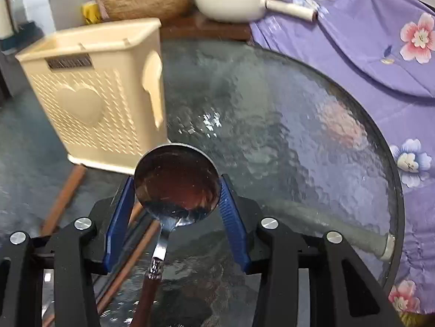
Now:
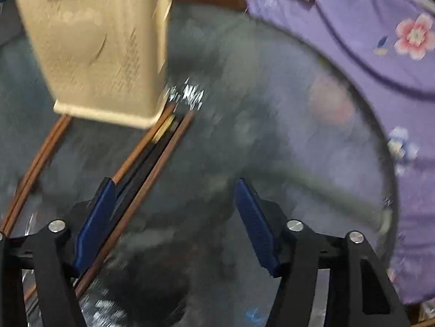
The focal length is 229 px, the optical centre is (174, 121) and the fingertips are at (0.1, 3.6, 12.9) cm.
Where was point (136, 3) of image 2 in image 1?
[122, 73]
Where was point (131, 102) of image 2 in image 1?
[134, 154]
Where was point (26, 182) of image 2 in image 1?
[47, 227]
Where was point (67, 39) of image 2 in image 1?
[70, 104]
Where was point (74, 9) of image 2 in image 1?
[72, 80]
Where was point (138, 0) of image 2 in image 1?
[123, 71]
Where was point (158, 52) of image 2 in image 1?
[153, 109]
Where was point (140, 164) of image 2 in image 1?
[150, 208]
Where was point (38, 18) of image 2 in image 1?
[43, 84]
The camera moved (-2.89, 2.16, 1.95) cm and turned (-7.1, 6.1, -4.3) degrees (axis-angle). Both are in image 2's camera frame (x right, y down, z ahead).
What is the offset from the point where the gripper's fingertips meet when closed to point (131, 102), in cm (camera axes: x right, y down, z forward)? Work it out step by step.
Same point in image 1: (134, 154)
Lens distortion: small
With the camera's turn undone = (134, 154) rotated by (7.1, -6.1, 4.3) degrees = (107, 122)
Shift in x = 107 - 131 = -24 px
Pixels from centre = 107 - 174 = -67 px
Depth = (focal length · move right - pixels from centre · move ahead) / shift = (229 · (-2.89) - (-67) · 1.95) / (-24) = (-661.81 - (-130.65)) / (-24) = -531.16 / (-24) = 22.1 cm
Right of the camera = (x - centre x) · depth / focal length = (131 - 174) · 22.1 / 229 = -4.1 cm
Down from the camera = (y - centre y) · depth / focal length = (102 - 121) · 22.1 / 229 = -1.8 cm
From the fingertips = (right, down, depth) - fingertips = (-4.1, -1.8, 22.1) - (0.1, 3.6, 12.9) = (-4.2, -5.4, 9.2) cm
Is that point where the fingertips would close? no
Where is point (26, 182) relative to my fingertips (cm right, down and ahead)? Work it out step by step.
Same point in image 1: (47, 227)
Lens distortion: too large to triangulate
Depth by eye ≈ 17.5 cm
Right of the camera ≈ -13.9 cm
Down from the camera ≈ 5.8 cm
From the fingertips = (right, down, depth) - fingertips = (-13.9, 5.8, 17.5) - (0.1, 3.6, 12.9) = (-14.0, 2.2, 4.6) cm
Is that point where the fingertips would close? no
